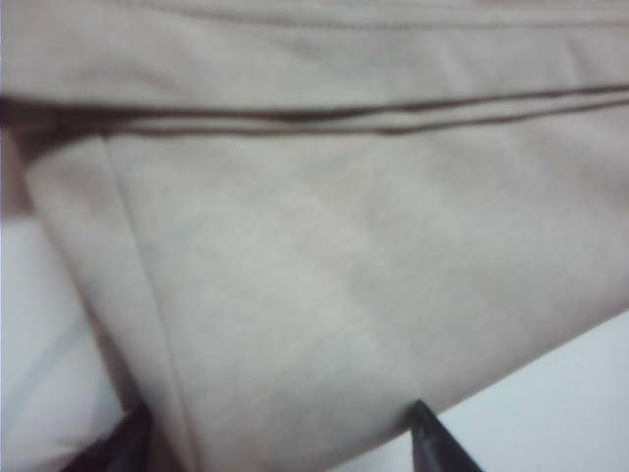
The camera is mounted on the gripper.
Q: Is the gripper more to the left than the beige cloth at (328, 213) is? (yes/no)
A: yes
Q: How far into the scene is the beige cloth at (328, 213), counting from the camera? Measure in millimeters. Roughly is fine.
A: approx. 116 millimetres
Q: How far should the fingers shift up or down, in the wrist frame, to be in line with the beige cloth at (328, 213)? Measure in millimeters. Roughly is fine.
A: up: 28 millimetres
